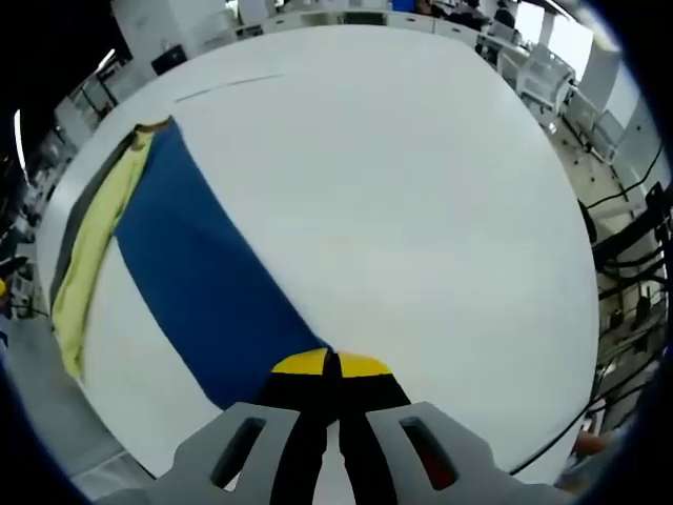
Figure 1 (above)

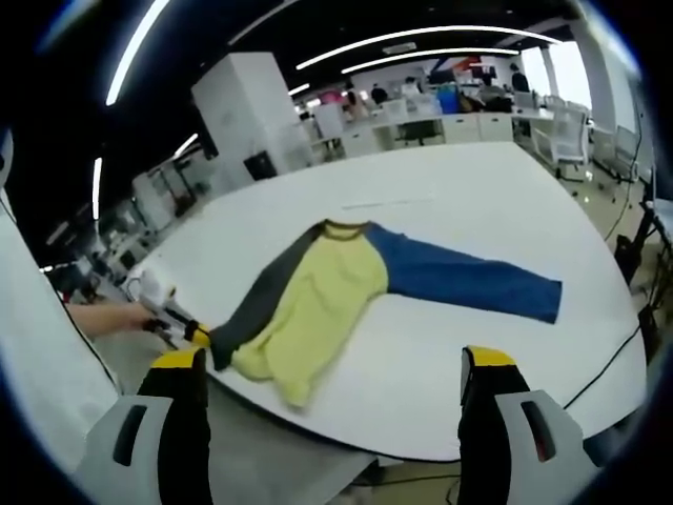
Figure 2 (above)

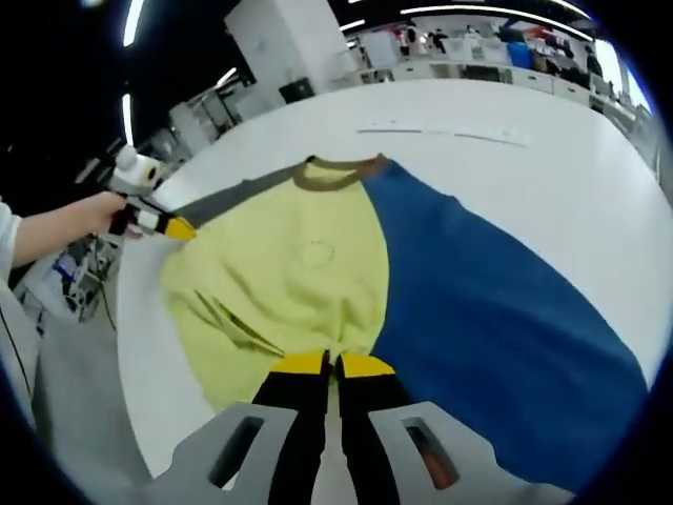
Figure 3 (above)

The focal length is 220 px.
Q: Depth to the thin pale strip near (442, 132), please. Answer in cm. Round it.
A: ~27cm
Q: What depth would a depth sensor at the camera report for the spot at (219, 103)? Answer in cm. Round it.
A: ~455cm
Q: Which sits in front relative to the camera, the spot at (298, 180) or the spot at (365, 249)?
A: The spot at (365, 249)
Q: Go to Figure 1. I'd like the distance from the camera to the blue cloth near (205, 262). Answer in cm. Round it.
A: ~14cm
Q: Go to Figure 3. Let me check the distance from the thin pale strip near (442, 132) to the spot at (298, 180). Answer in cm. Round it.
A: ~23cm
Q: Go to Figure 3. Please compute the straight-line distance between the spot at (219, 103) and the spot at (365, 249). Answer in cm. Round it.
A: ~680cm
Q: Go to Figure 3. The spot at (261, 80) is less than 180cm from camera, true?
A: No
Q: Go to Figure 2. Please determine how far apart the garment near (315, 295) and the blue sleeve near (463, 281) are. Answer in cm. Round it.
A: ~27cm
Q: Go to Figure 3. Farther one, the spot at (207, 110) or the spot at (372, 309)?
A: The spot at (207, 110)
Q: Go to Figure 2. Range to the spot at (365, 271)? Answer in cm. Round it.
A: ~42cm
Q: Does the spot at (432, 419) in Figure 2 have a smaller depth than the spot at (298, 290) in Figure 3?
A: No
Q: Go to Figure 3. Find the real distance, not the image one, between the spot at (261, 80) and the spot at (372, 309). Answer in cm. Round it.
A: ~361cm
